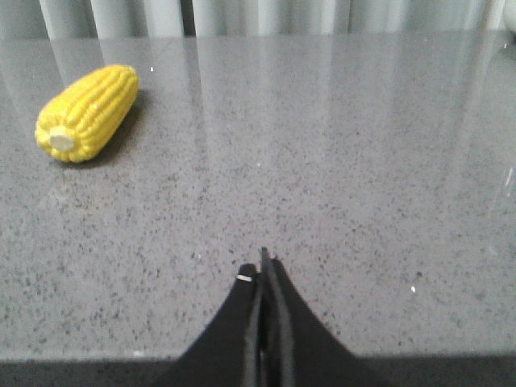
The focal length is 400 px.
TCP line-up move for the corn: Left: 13.2 cm, then up: 1.2 cm.
distance camera to the corn: 28.9 cm.
